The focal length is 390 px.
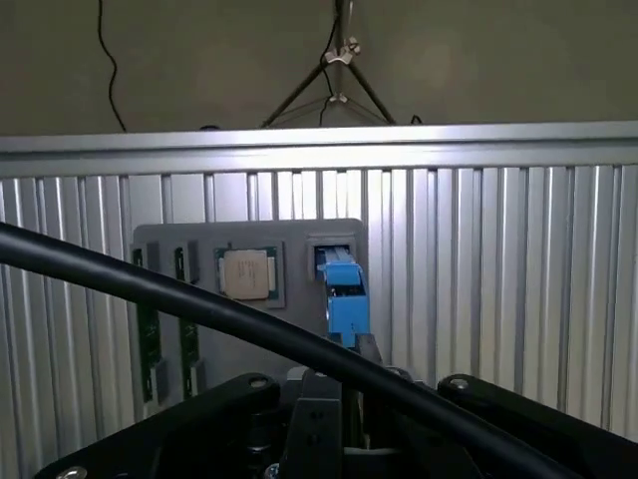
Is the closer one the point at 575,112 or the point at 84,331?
the point at 84,331

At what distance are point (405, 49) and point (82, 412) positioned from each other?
1187mm

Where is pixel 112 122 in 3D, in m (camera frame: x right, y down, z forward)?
(-0.625, -0.368, 1.178)

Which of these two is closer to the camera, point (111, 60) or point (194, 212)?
point (194, 212)

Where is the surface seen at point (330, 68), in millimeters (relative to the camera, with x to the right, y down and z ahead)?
(31, -470, 1047)

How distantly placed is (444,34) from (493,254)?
3.450 feet

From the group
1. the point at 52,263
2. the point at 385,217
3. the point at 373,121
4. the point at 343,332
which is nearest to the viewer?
the point at 52,263

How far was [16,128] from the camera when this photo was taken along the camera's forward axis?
1.199 meters

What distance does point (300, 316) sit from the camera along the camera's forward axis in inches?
13.74

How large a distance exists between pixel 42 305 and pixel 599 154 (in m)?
0.529

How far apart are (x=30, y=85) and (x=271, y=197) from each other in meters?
1.267

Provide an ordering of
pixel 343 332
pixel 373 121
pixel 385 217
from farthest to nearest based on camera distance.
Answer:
1. pixel 373 121
2. pixel 385 217
3. pixel 343 332

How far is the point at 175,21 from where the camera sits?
1158mm

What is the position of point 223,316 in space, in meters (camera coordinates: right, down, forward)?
(-0.018, 0.014, 0.076)

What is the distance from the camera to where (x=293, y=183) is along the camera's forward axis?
351 millimetres

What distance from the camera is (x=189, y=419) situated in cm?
8.7

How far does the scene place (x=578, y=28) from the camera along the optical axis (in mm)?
1152

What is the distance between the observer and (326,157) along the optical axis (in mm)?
348

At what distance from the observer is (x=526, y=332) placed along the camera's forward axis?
354 mm

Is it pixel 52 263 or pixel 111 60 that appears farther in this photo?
pixel 111 60

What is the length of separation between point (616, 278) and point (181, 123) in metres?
1.133

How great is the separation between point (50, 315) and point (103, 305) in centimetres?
5.3

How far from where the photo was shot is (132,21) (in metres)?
1.162
